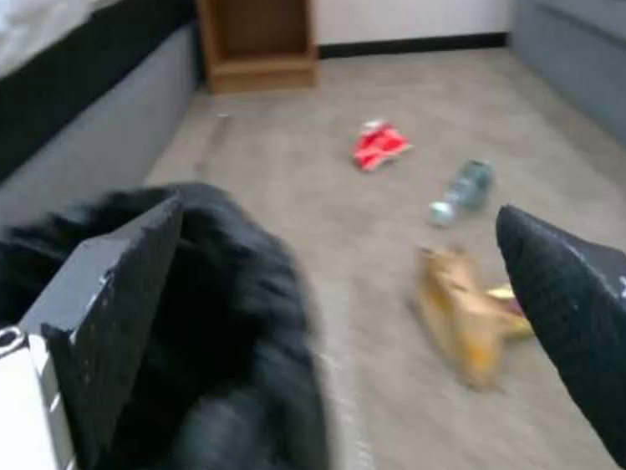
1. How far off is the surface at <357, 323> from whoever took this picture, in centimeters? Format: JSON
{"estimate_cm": 67.5}
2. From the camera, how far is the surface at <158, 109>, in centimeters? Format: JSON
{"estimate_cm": 115.6}
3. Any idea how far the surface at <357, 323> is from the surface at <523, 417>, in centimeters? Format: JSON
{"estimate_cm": 25.4}
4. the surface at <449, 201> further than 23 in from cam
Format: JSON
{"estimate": true}
